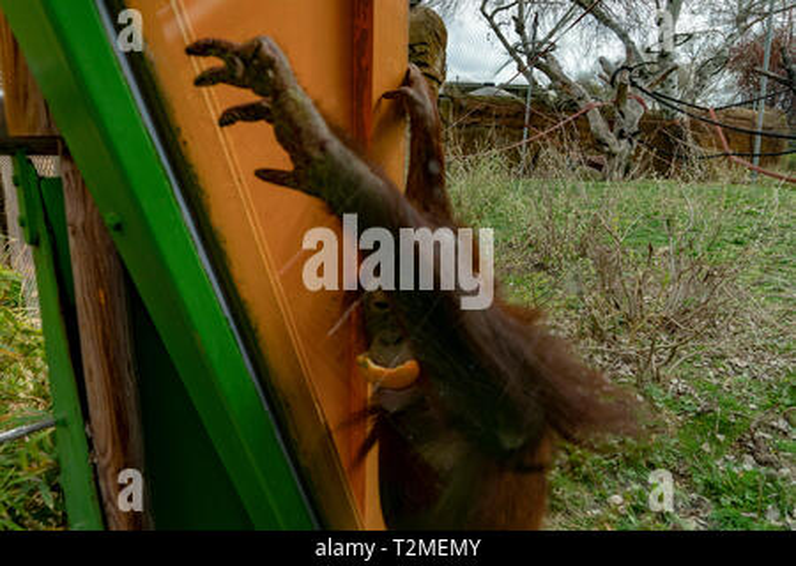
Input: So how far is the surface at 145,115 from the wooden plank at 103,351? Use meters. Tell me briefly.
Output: It comes to 0.56 meters.
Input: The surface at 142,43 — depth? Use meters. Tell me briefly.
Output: Somewhere near 1.65 meters.
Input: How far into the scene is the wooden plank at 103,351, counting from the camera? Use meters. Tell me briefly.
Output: Depth: 1.92 meters.
